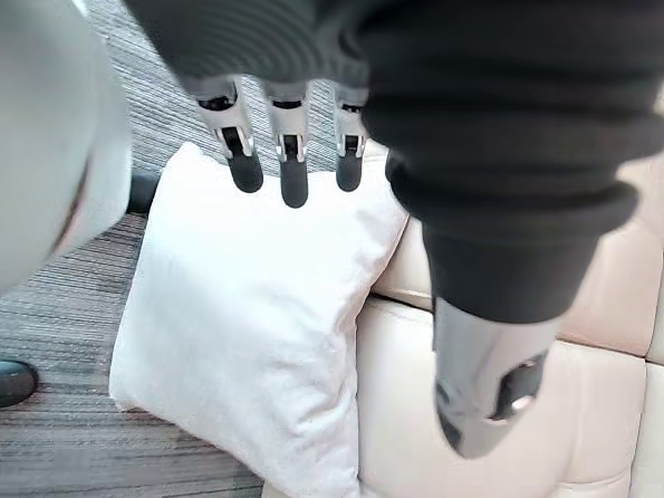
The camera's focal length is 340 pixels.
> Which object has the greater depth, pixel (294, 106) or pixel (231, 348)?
pixel (231, 348)
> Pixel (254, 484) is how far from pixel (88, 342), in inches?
15.1 inches
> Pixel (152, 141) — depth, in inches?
21.7 inches
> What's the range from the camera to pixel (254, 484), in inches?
24.5 inches
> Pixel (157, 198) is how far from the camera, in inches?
19.5 inches
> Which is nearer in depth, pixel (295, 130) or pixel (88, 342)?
pixel (295, 130)
